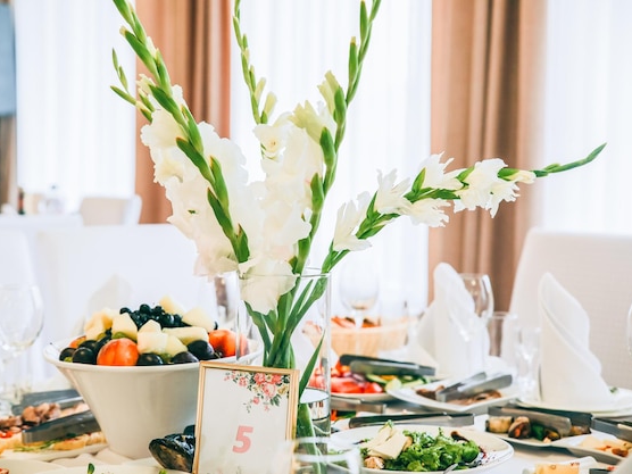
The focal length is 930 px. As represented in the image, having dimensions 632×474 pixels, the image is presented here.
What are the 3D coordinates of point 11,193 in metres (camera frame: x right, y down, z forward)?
(-2.28, -0.32, 6.95)

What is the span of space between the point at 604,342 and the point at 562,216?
134 cm

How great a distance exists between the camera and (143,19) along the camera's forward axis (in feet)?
16.8

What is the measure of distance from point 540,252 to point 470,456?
52.5 inches

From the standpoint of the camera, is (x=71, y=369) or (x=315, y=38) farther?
(x=315, y=38)

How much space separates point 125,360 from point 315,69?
333 cm

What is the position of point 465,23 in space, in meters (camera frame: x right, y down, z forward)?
(0.58, -0.83, 3.62)

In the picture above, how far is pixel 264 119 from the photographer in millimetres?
1090

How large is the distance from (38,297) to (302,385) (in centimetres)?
75

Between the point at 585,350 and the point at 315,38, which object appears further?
the point at 315,38

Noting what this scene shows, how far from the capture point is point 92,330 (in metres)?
1.28

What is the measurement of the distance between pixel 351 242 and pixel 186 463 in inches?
12.5

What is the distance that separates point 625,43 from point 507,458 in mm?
2471

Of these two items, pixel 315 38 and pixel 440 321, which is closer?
pixel 440 321

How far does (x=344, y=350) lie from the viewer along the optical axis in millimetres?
1932

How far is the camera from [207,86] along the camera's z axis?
481 centimetres

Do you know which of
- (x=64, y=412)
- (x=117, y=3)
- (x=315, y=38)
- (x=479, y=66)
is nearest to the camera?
(x=117, y=3)

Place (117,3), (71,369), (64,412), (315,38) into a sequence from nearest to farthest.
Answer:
(117,3), (71,369), (64,412), (315,38)

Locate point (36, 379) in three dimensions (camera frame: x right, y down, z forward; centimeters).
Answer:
(-65, 33, 217)

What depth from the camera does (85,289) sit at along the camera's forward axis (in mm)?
2245

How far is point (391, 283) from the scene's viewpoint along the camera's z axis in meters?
4.15

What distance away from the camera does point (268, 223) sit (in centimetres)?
102

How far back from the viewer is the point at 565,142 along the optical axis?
3.42 meters
